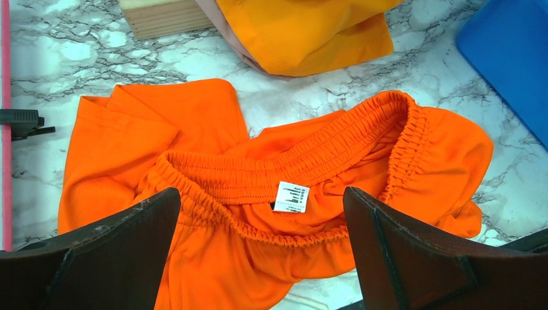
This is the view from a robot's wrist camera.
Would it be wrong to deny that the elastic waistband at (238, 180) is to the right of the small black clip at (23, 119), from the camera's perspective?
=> yes
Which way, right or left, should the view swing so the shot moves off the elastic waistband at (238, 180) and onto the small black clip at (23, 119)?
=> left
